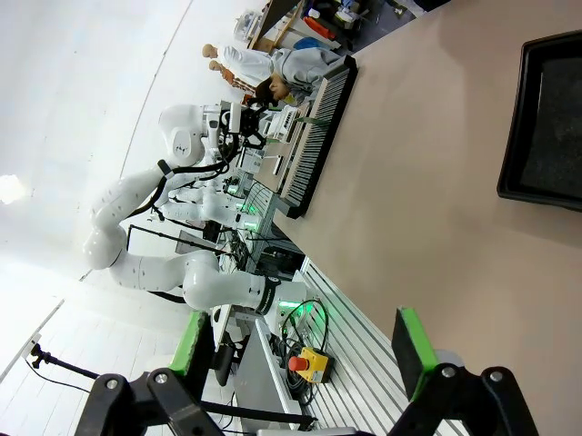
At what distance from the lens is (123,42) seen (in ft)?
13.064

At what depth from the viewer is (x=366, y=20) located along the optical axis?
3600mm

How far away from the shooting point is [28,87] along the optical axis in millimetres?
3720

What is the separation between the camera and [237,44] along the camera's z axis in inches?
174.85

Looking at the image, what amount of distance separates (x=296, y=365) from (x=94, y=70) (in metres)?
5.227

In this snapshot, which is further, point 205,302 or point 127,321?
point 127,321

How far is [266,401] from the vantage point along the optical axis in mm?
949

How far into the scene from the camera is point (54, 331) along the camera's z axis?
2.809 meters

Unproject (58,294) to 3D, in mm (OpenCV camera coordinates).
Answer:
(-3071, 913, 3462)

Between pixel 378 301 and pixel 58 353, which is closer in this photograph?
pixel 378 301

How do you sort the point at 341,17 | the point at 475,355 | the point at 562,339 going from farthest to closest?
the point at 341,17
the point at 475,355
the point at 562,339

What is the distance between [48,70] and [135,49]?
1553 mm

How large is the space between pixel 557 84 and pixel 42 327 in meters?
4.165

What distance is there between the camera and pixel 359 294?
1.696 ft

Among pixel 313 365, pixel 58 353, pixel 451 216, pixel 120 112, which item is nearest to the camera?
pixel 451 216

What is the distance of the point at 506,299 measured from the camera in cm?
26.1

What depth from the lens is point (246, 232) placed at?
2.188 meters

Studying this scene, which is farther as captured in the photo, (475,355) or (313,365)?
(313,365)

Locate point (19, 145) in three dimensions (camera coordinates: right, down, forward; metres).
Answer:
(-4.521, -1.319, 3.943)

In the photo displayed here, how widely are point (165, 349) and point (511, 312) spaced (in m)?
3.972

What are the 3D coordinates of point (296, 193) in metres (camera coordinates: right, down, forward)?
(0.013, -0.092, 0.929)

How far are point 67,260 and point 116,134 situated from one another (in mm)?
2125

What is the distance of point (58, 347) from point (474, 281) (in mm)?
3744
